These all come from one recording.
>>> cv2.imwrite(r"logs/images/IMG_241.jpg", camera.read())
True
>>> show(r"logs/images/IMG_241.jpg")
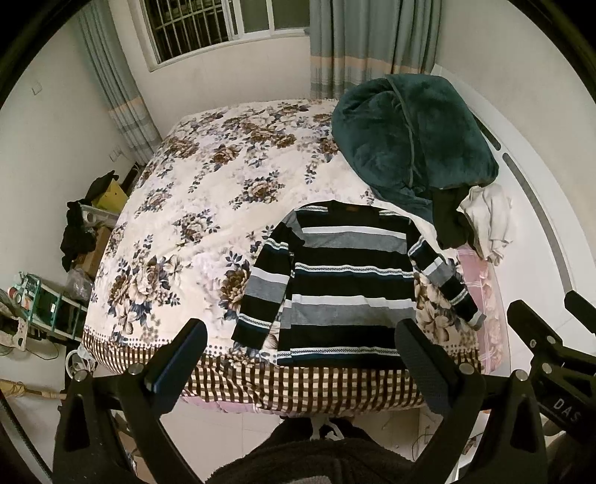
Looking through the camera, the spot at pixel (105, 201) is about 51.2in away.
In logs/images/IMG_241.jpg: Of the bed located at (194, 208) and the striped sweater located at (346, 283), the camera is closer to the striped sweater.
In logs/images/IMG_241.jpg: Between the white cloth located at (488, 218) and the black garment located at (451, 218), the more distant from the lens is the black garment.
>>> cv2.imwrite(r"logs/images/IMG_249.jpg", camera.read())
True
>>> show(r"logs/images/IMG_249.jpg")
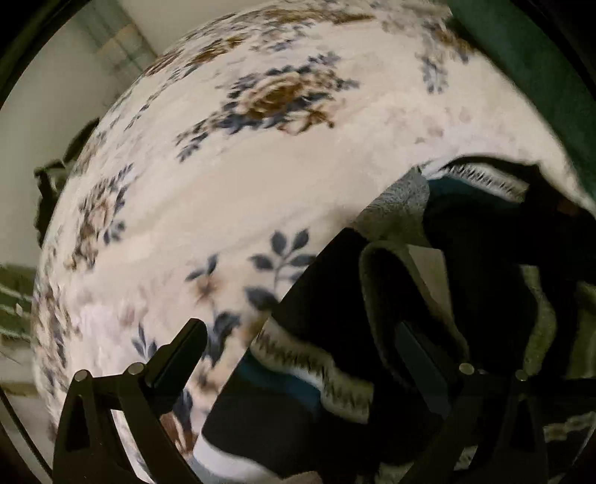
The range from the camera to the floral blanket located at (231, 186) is 8.3in.
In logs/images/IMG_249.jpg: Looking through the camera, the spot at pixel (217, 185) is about 8.4in away.
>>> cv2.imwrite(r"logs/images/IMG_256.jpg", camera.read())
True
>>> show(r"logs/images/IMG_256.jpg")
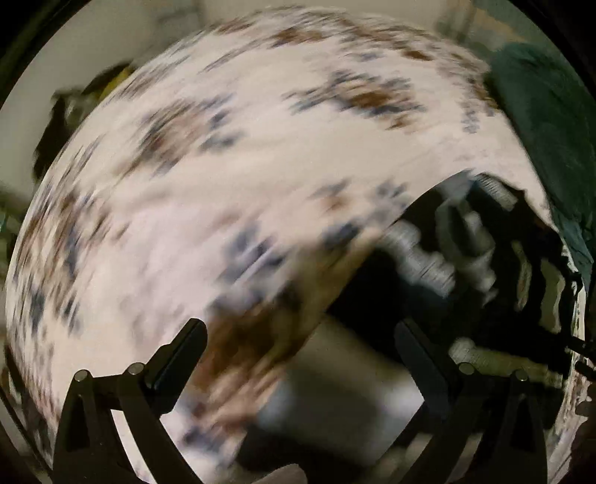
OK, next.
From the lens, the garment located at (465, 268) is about 8.3in away.
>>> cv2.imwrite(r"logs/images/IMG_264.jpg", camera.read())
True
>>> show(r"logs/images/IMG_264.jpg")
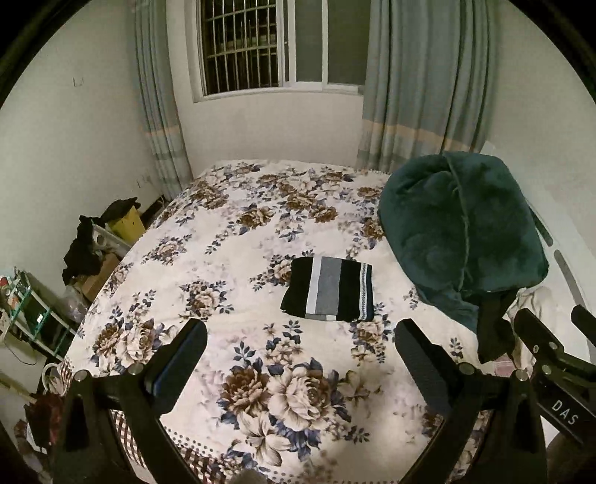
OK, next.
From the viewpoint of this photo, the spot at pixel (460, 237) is 28.5in away.
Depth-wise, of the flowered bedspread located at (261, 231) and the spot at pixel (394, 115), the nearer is the flowered bedspread located at (261, 231).
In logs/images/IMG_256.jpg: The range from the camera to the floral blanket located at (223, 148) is 10.6in.
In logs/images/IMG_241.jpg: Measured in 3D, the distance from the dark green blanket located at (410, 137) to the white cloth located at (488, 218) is 18.8in.
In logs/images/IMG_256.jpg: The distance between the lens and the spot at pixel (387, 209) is 9.8in.
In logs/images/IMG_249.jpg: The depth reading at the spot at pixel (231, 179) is 8.4in.
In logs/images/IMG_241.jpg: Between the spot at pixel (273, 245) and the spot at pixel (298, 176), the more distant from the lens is the spot at pixel (298, 176).
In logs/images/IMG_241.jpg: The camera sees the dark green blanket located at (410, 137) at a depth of 33.0in.
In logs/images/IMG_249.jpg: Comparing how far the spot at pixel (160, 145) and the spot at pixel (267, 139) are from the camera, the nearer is the spot at pixel (267, 139).
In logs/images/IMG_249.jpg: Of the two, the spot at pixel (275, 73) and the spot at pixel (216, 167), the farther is the spot at pixel (275, 73).
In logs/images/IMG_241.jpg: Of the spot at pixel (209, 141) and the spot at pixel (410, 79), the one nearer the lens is the spot at pixel (410, 79).
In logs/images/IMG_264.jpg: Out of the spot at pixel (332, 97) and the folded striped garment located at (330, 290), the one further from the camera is the spot at pixel (332, 97).
